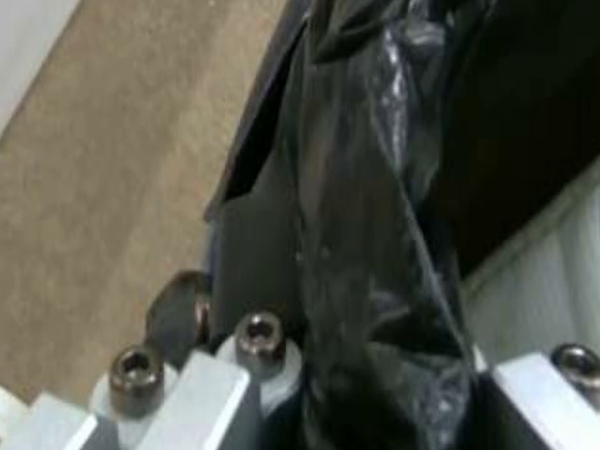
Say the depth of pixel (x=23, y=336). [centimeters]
49.8 centimeters or so.

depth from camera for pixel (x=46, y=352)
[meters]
The camera is 0.496 meters from pixel (x=46, y=352).

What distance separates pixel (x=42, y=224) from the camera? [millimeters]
538 millimeters, roughly.

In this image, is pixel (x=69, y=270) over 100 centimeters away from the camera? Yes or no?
No

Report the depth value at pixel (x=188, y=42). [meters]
Depth: 0.643 meters.

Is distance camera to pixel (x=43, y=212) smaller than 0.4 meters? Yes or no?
No

